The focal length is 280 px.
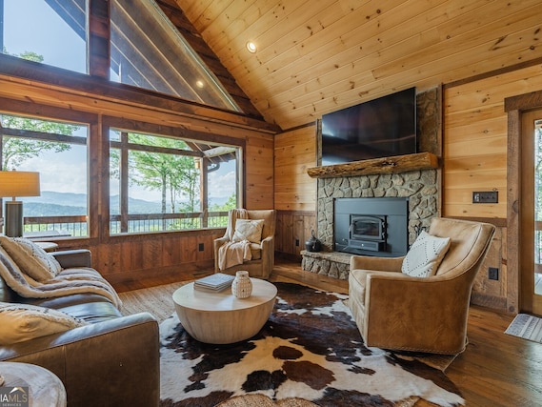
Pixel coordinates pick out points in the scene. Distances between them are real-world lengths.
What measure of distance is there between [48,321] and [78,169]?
3.29 metres

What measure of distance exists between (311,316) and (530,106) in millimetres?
2823

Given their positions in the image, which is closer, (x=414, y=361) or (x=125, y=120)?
(x=414, y=361)

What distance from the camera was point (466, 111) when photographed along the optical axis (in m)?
3.03

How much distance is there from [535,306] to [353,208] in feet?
7.05

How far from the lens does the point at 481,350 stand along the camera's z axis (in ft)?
6.68

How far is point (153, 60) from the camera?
4.17 meters

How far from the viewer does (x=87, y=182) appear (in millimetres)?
3630

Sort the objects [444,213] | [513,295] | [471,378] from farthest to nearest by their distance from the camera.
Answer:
[444,213], [513,295], [471,378]

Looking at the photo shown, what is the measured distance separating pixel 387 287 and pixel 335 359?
594 millimetres

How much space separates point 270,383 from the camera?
1.63m

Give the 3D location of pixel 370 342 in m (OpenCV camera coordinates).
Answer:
(0.68, 0.96, 1.94)

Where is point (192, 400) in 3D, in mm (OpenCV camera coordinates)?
(-415, 1049, 1503)

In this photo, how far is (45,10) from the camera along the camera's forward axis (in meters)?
3.36

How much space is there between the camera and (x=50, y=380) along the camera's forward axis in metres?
0.70

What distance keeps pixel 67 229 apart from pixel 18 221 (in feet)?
3.86

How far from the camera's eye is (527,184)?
2.71m

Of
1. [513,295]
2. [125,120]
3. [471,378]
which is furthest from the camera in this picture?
[125,120]

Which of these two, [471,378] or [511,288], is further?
[511,288]

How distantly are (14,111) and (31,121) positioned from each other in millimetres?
366

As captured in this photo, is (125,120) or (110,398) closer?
(110,398)

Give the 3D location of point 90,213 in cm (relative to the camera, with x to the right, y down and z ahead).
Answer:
(-232, 12, 362)

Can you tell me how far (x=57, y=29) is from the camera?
3.43 metres
